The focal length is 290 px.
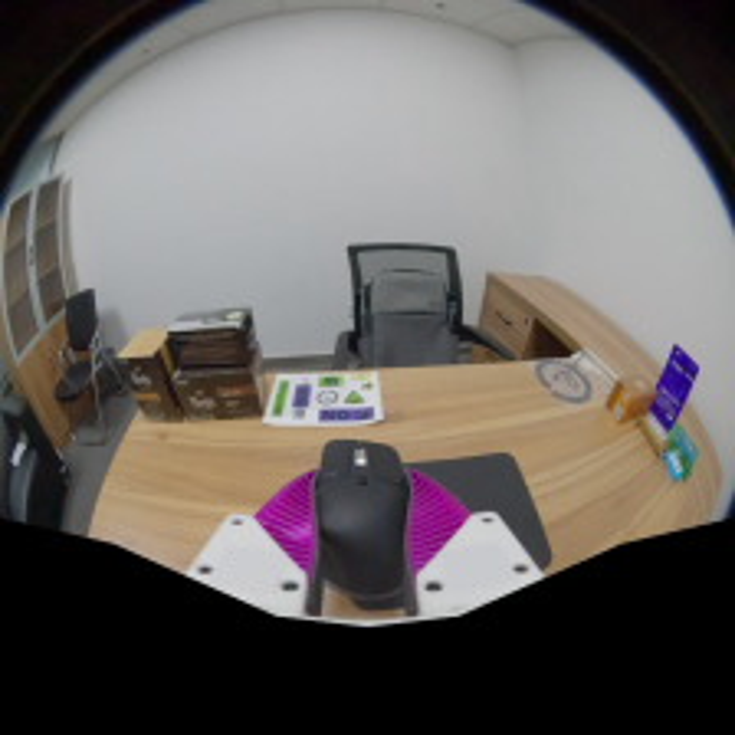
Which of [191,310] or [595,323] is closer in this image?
[595,323]

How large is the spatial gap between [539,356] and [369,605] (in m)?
1.130

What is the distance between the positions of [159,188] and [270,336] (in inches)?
49.34

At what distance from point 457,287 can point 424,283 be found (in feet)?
0.610

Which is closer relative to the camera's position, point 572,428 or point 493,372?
point 572,428

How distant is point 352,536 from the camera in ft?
0.354

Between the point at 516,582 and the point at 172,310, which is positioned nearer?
the point at 516,582

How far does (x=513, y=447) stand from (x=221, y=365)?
0.482m

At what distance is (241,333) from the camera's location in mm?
378

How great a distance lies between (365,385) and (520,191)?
1.679 m

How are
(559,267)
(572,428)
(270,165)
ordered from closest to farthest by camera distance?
(572,428), (270,165), (559,267)

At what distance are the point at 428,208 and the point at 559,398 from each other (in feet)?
4.280

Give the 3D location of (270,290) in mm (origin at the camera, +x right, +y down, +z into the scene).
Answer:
(-565, -441, 1566)

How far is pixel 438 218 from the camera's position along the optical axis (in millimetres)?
1440

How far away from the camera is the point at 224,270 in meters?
1.458

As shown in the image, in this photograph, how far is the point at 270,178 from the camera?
121.8 cm

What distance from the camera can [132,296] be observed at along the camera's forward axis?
140.4cm

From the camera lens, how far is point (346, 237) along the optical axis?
1.462 metres

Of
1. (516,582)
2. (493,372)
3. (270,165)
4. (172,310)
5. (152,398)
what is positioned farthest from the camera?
(172,310)

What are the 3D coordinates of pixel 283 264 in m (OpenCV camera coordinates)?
(-0.472, -0.573, 1.497)

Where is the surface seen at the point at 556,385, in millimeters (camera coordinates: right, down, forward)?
(423, 43, 544)

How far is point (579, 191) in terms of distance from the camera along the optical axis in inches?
36.37

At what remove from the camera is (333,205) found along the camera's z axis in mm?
1350
